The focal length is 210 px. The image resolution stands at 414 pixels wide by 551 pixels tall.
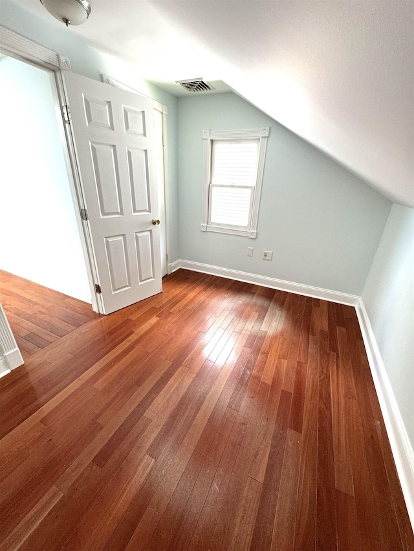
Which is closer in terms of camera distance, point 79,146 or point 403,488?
point 403,488

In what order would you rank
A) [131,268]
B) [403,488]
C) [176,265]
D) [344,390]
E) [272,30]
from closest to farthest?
[272,30] → [403,488] → [344,390] → [131,268] → [176,265]

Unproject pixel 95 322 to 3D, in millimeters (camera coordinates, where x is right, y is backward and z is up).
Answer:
(-1151, -2217, -481)

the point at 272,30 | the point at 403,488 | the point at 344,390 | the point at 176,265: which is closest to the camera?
the point at 272,30

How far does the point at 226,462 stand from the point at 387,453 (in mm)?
928

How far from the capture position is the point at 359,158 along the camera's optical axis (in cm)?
137

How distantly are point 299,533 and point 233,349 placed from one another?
112cm

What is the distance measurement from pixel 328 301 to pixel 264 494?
90.0 inches

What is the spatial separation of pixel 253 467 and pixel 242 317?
1386 mm

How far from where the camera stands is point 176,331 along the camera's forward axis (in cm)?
212

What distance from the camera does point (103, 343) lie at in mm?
1938

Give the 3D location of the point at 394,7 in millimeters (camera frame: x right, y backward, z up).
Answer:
(293, -335, 419)

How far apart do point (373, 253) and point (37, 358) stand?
3.47m

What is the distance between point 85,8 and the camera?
1.28 metres

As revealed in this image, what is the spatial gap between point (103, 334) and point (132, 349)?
1.26 ft

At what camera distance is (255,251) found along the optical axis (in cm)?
307

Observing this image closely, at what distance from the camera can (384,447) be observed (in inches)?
49.1

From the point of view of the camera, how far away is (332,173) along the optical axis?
7.83ft

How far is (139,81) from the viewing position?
7.53 ft

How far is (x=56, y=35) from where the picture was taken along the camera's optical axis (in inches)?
61.5

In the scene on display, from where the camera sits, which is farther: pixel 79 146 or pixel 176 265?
pixel 176 265

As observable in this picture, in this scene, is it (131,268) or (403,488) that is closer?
(403,488)

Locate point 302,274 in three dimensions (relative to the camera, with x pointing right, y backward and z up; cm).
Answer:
(128, -288, 2)
